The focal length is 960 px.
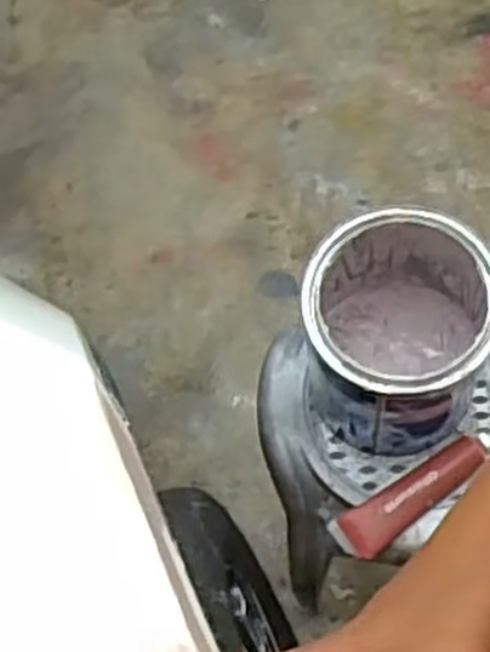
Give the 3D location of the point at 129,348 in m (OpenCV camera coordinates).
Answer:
(-0.181, 0.037, 1.537)

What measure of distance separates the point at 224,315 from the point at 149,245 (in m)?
0.168

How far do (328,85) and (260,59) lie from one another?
0.418ft

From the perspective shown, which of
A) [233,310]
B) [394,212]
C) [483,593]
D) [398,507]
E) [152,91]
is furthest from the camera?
[152,91]

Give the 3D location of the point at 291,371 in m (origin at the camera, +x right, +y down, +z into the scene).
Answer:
(0.048, 0.046, 0.977)

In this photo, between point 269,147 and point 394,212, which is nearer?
point 394,212

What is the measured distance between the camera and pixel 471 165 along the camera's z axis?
1.566m

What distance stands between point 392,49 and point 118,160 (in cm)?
49.6

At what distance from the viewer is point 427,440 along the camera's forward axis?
0.945 m

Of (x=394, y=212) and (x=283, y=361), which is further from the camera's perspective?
(x=283, y=361)

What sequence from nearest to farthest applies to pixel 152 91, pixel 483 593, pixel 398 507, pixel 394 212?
pixel 483 593 → pixel 394 212 → pixel 398 507 → pixel 152 91

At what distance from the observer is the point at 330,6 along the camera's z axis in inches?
67.47

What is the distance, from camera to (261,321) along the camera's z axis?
4.795ft

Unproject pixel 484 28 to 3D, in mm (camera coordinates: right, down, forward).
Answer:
(403, -496, 1657)

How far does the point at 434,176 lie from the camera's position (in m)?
1.575

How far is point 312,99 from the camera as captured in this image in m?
1.651

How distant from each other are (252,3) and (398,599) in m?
1.466

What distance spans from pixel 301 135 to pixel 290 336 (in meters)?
0.683

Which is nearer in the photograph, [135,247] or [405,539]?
[405,539]

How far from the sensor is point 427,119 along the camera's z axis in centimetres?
160.5

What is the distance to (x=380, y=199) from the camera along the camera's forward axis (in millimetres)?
1572

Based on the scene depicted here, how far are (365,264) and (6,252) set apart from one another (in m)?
0.901

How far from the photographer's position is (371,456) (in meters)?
0.946
